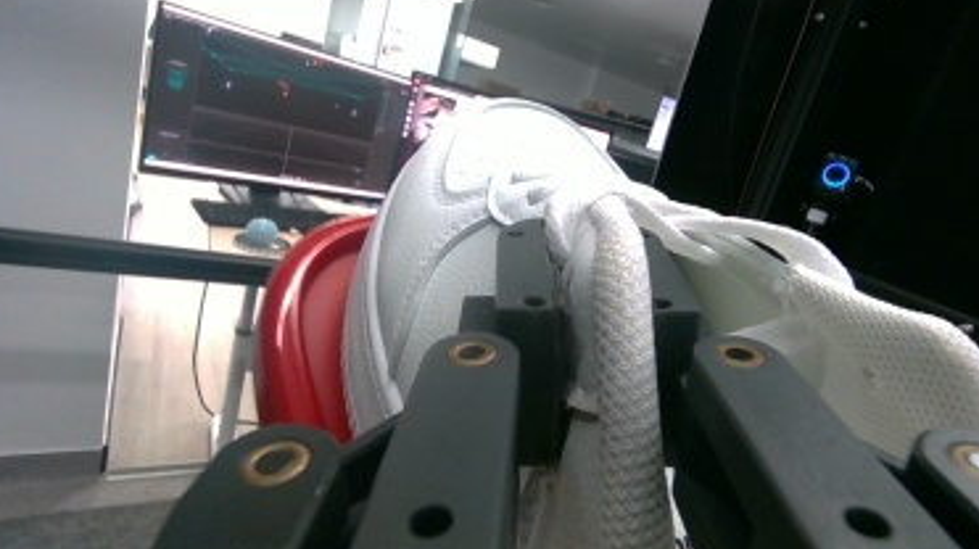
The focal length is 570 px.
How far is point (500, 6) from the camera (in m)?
4.16
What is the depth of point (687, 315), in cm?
8.9
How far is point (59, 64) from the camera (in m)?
1.09
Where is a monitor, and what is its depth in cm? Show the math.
Location: (273, 117)
Edges: (148, 84), (395, 161)
Size in the image = sqrt((395 - 148)**2 + (161 - 84)**2) = 259 px
Physical size ~ 59.7 cm
Depth = focal length * physical size / size in the image = 570 * 59.7 / 259 = 131.4 cm
